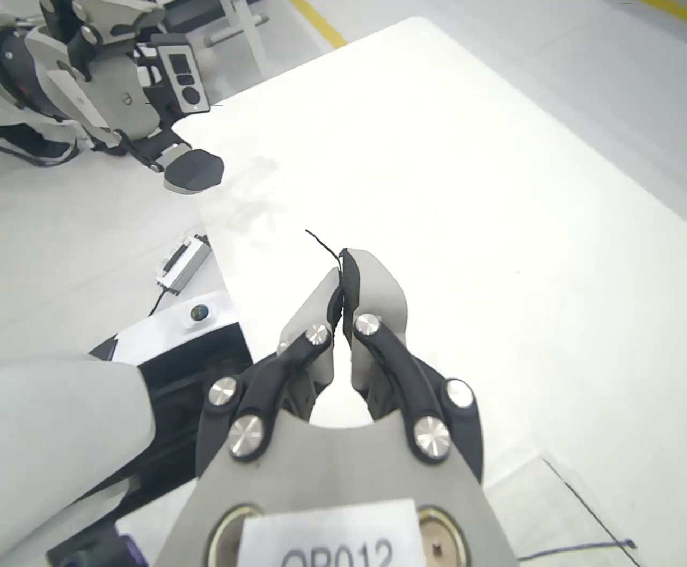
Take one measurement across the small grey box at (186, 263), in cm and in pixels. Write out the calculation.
Physical size ≈ 10.4 cm
Edges: (172, 253), (196, 271)
Apparent size = √((196 − 172)² + (271 − 253)²) = 30 px
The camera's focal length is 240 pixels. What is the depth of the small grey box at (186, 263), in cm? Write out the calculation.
Distance from the camera = focal length × physical size / apparent size = 240 × 10.4 / 30 = 83.2 cm
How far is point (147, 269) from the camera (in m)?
1.050
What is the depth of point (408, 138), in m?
0.393
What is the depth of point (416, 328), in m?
0.309
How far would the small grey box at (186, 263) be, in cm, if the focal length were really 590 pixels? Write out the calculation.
Distance from the camera = focal length × physical size / apparent size = 590 × 10.4 / 30 = 204.5 cm
